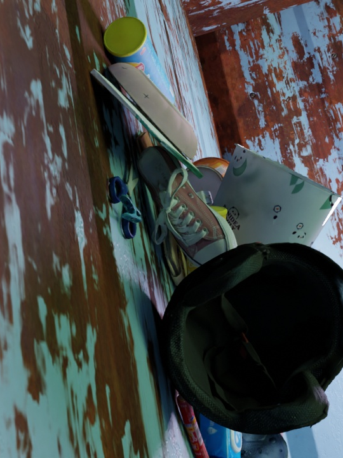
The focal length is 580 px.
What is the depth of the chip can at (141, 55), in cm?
101.6
